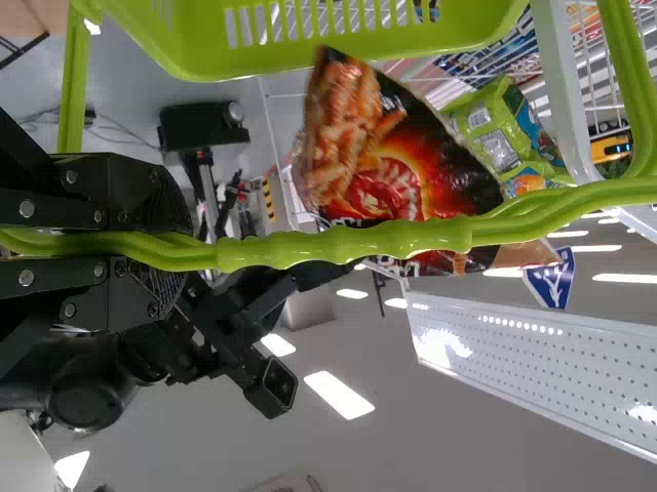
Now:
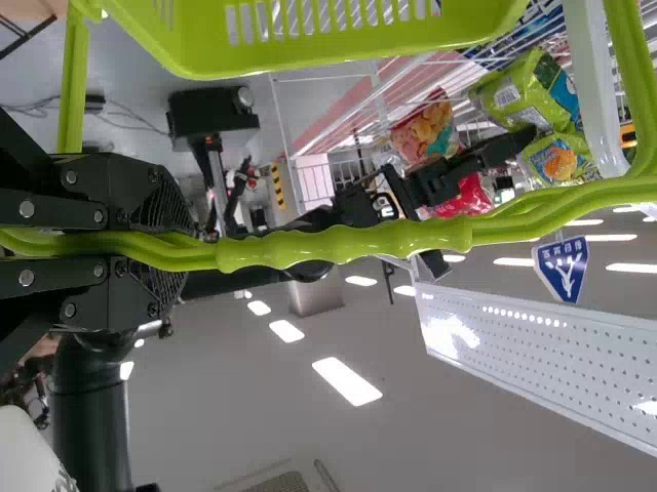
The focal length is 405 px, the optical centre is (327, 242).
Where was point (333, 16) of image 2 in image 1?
moved
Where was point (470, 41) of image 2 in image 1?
moved
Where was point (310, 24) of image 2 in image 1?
moved
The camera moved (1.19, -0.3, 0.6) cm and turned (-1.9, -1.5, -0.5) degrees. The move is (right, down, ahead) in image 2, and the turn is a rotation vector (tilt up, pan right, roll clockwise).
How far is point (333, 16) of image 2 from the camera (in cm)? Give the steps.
Match in image 1: it moved, so can't triangulate
Depth by eye ≈ 28.9 cm
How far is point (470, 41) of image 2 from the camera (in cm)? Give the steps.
Match in image 1: it moved, so can't triangulate
Depth by eye ≈ 28.0 cm
